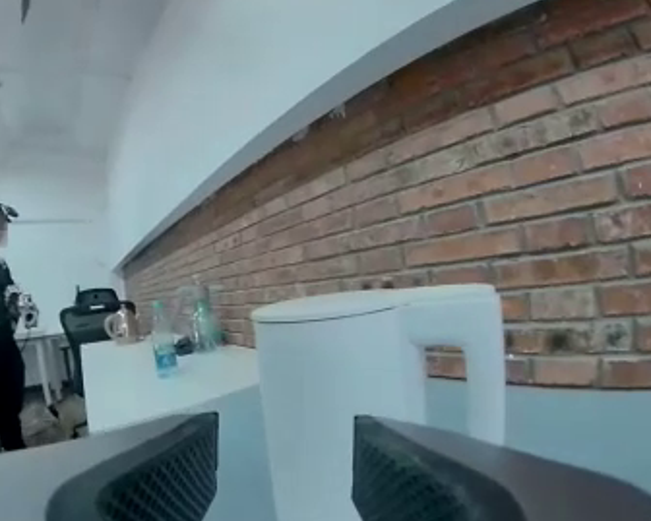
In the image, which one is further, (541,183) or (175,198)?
(175,198)

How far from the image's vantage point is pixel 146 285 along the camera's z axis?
229.3cm

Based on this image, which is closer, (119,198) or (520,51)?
(520,51)

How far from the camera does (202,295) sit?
1.071m

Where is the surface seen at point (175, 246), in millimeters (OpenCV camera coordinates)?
(-935, -92, 1683)

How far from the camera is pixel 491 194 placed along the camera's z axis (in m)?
0.525

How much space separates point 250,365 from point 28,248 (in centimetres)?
376.2

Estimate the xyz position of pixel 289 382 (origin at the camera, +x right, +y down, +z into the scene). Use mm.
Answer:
(-24, 86, 194)

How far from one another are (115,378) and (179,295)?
403 millimetres

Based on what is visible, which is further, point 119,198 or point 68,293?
point 68,293

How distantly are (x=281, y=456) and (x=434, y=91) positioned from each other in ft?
2.281

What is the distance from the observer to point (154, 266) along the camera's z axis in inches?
81.03

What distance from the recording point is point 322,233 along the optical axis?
822 millimetres

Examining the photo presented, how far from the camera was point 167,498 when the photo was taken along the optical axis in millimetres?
66

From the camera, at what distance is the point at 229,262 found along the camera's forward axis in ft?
3.884

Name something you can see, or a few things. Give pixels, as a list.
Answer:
- kettle (349, 411)

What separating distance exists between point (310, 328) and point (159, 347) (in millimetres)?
747

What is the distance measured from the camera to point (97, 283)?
306.0 centimetres
